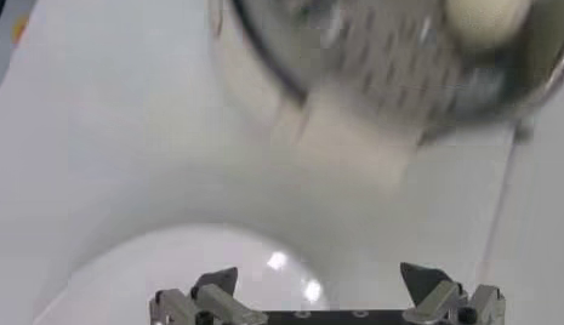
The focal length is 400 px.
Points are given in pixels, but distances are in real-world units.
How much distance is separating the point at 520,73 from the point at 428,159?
0.194m

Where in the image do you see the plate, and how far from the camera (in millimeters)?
(119, 303), 387 millimeters

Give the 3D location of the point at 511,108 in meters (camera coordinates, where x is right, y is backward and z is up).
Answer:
(0.176, -0.297, 0.041)

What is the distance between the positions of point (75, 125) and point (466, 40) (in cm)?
37.3

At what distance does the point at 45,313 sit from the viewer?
0.353 m

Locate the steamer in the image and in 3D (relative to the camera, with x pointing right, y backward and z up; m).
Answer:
(399, 35), at (0.099, -0.335, 0.106)

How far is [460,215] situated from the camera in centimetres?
51.4

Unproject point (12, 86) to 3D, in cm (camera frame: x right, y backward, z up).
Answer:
(-24.9, -38.6, 7.0)

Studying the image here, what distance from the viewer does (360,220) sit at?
0.474 metres

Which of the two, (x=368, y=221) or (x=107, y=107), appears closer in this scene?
(x=107, y=107)

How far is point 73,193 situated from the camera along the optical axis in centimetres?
39.2

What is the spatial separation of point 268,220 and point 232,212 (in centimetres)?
4.1

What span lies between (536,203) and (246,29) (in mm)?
475

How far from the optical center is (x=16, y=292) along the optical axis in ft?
1.222

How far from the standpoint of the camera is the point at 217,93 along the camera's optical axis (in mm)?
438

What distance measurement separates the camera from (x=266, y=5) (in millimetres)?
294

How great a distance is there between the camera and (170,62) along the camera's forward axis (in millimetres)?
427

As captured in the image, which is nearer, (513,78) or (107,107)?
(513,78)

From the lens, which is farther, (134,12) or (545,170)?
(545,170)
